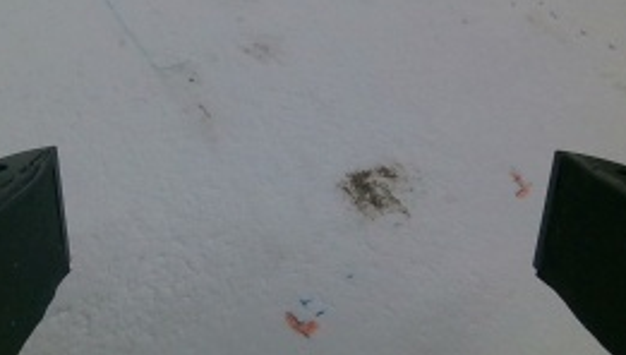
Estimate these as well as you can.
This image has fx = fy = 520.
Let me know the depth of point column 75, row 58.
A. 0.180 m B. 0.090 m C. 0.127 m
A
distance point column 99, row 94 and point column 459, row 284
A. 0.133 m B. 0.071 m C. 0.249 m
A
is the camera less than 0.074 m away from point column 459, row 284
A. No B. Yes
A
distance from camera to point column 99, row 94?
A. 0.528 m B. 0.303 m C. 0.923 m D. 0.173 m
D
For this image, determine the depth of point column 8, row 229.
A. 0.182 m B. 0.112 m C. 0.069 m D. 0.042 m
C
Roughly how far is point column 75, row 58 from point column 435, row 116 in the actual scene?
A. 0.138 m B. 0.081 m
A
